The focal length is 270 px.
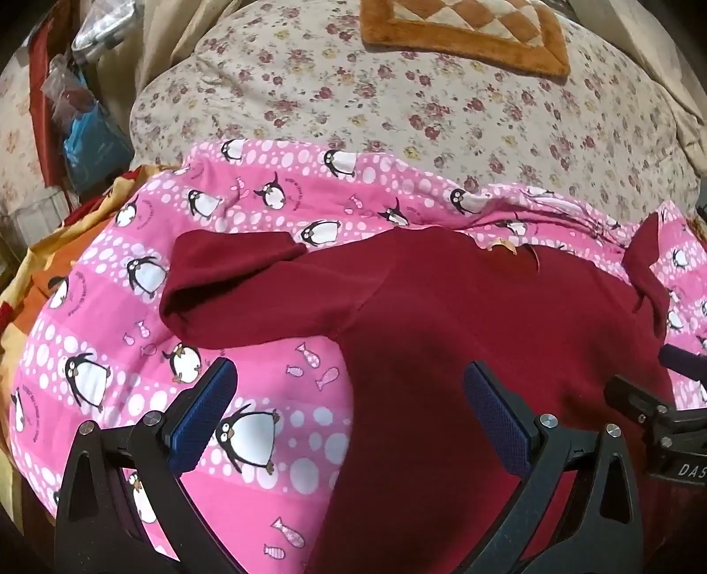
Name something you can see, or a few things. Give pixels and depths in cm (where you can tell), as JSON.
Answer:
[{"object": "orange checked cushion", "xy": [464, 31]}, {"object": "small dark red shirt", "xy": [464, 318], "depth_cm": 21.9}, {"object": "floral bedcover", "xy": [397, 97], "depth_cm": 35.5}, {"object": "pink penguin-print blanket", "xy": [132, 274], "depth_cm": 22.7}, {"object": "yellow-orange cloth", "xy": [39, 264]}]

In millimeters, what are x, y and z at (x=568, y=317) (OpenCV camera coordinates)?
(217, 28, 206)

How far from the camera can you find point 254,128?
39.9 cm

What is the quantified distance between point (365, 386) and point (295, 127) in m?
0.419

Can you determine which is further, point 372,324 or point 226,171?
point 226,171

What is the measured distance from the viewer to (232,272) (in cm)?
26.6

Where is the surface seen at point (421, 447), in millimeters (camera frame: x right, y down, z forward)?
(44, 97, 144)

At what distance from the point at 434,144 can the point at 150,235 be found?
0.419 m

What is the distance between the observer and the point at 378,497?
12.4cm

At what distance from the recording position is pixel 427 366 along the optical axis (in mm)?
185

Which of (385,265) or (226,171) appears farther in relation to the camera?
(226,171)

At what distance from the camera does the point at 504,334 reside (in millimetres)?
202

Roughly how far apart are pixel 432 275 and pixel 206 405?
237 millimetres

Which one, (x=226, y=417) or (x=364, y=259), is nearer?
(x=226, y=417)

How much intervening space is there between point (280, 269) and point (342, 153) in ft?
0.658

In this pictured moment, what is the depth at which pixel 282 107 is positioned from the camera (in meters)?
0.395

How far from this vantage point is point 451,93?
33.3cm

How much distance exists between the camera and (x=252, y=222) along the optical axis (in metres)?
0.359
